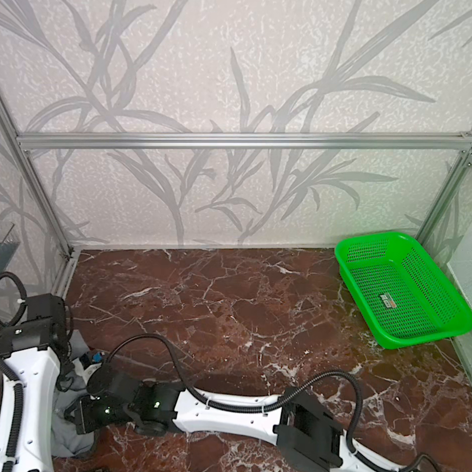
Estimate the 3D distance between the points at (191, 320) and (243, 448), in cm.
37.7
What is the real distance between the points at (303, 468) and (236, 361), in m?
0.432
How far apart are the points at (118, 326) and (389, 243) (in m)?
0.874
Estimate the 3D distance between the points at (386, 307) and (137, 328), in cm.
73.1
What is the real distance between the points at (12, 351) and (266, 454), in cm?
58.4
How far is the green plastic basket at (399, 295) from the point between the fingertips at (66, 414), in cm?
95.6
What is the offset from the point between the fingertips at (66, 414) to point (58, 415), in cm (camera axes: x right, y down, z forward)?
-0.8, -0.3, -1.5
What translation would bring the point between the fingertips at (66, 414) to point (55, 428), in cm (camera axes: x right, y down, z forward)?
-1.4, 2.2, -1.6
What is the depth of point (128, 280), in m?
1.168
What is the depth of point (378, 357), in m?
0.988
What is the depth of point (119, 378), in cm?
61.2
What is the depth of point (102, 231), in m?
1.240
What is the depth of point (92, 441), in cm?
76.3
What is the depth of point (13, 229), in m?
0.775
